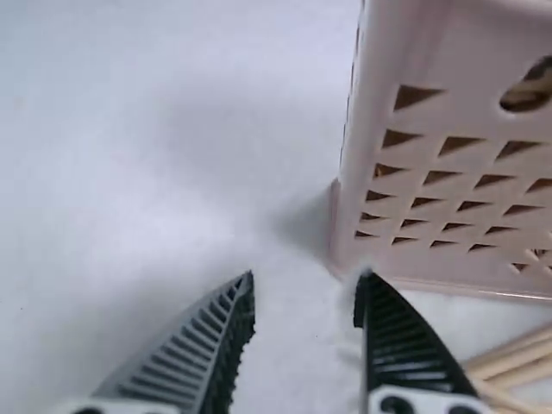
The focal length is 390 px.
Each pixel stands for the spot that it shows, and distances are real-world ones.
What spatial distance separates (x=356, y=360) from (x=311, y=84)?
0.621 feet

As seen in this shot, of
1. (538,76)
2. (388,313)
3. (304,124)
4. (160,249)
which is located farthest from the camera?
(304,124)

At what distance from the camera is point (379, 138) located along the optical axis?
4.29 inches

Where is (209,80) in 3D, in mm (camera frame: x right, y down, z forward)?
(-49, -95, 290)

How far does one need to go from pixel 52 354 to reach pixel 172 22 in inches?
10.52

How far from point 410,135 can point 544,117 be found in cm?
3.0

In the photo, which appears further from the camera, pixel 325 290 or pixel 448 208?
pixel 325 290

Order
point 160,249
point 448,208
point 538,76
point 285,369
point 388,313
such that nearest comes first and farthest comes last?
point 538,76 < point 388,313 < point 448,208 < point 285,369 < point 160,249

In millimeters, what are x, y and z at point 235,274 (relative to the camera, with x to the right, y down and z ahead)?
(-22, 35, 209)

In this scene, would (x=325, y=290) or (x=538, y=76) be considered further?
(x=325, y=290)

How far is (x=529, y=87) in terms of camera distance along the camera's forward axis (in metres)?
0.088

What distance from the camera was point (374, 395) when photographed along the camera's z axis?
0.248 feet

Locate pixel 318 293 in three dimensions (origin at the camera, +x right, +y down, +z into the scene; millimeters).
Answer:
(22, 44, 201)

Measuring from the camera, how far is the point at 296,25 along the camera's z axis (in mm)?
318

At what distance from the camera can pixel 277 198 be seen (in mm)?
232

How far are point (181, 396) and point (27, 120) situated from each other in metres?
0.273

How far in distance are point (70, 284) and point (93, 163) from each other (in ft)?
0.272

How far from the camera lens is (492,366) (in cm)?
17.5

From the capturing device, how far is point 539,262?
156 mm

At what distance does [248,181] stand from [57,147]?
134 mm

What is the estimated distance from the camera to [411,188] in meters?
0.125

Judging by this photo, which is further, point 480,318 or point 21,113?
point 21,113

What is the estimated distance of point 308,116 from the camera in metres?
0.266
